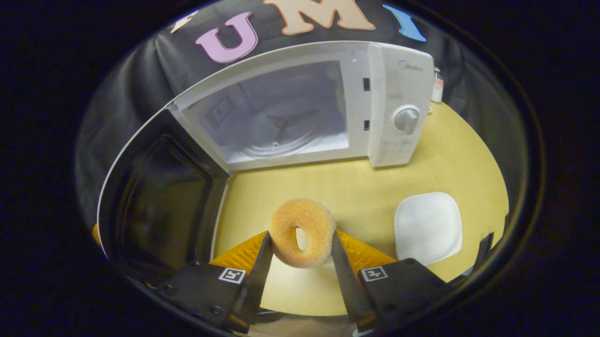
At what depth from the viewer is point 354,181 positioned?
266mm

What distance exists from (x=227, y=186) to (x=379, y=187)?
33.6cm

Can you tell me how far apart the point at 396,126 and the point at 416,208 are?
0.159 metres

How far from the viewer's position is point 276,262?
0.206 m

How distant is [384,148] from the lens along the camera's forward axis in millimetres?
214

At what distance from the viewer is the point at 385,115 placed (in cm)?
16.3

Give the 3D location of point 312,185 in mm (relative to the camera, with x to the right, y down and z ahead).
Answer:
(25, 26, 285)

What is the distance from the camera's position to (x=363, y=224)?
0.211m

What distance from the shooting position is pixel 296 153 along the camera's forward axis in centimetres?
28.6

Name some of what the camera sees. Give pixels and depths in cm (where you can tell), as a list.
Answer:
- wooden table (356, 186): 25.8 cm
- open microwave (305, 103): 22.2 cm
- glass turntable (281, 141)

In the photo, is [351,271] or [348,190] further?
[348,190]

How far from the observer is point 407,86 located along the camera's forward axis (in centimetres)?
11.5

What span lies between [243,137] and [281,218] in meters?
0.228

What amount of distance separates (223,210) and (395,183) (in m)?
0.361

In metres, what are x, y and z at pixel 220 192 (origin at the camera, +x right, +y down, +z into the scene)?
(-0.176, 0.049, 0.299)

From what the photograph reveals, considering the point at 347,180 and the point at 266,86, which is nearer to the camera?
the point at 266,86

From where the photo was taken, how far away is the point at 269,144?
0.306 m

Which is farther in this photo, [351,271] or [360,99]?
[360,99]
